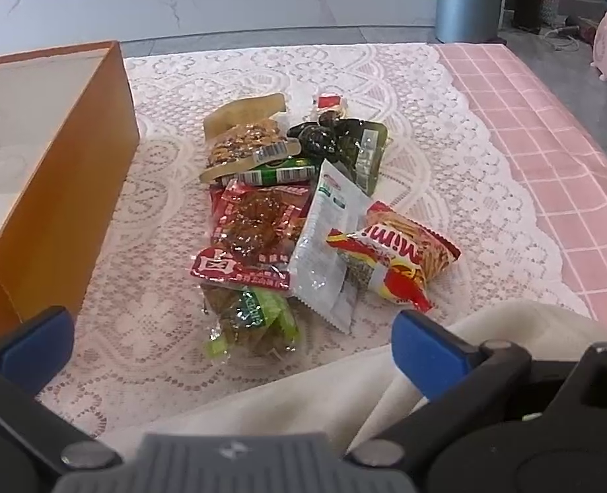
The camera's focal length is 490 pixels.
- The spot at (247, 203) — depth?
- Its depth is about 14.5 inches.
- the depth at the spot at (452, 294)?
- The camera is 13.9 inches from the spot at (452, 294).
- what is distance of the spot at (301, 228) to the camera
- Roughly 13.9 inches from the viewpoint.
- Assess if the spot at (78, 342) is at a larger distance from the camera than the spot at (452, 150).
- no
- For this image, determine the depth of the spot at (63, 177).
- I'd estimate 12.2 inches.
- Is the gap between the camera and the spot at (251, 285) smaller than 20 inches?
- yes
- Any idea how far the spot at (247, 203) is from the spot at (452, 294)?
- Approximately 6.6 inches.
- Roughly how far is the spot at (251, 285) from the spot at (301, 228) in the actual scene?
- I get 2.8 inches.
